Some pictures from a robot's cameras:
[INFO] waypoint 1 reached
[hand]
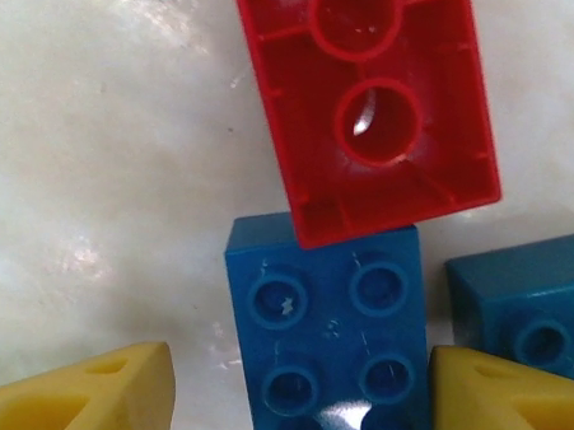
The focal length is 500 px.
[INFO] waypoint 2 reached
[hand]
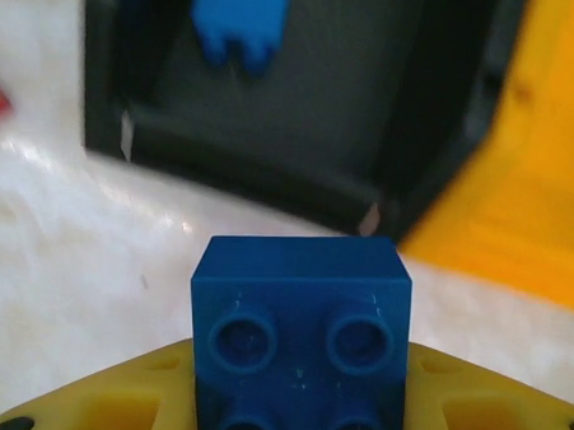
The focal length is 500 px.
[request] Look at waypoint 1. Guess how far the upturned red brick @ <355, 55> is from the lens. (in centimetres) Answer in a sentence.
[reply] In camera coordinates, the upturned red brick @ <355, 55> has a depth of 6.9 centimeters.
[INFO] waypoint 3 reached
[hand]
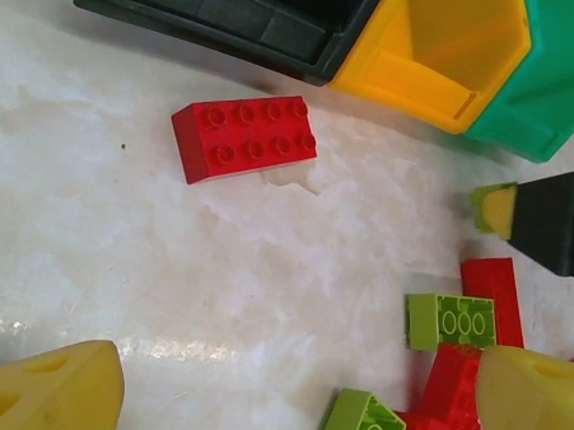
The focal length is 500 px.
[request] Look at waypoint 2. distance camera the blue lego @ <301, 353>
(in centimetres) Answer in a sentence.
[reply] The camera is separated from the blue lego @ <301, 353> by 7.3 centimeters.
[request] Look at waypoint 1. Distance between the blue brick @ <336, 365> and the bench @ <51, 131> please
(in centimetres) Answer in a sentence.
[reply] Between the blue brick @ <336, 365> and the bench @ <51, 131>, the distance is 6.8 centimeters.
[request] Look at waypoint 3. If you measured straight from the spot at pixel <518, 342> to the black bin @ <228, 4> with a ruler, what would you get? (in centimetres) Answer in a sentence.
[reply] The segment joining the spot at pixel <518, 342> and the black bin @ <228, 4> has a length of 28.3 centimeters.
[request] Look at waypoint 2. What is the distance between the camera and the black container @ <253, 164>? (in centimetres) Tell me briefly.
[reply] The camera depth at the black container @ <253, 164> is 17.1 centimeters.
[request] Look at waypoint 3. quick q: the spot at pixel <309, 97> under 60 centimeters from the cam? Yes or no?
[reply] Yes.
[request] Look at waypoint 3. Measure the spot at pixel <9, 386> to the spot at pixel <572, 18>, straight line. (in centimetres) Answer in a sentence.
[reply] The direct distance between the spot at pixel <9, 386> and the spot at pixel <572, 18> works out to 43.8 centimeters.
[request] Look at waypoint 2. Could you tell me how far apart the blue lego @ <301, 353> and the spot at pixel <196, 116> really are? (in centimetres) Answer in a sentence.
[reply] Measured in 3D, the distance from the blue lego @ <301, 353> to the spot at pixel <196, 116> is 15.3 centimeters.
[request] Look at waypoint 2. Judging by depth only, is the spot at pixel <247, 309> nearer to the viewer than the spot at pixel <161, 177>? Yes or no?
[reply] Yes.
